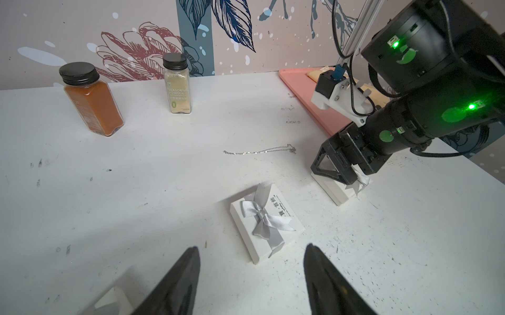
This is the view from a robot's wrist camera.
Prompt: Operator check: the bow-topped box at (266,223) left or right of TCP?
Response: right

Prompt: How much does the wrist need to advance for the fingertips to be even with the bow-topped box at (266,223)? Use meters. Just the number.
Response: 0.098

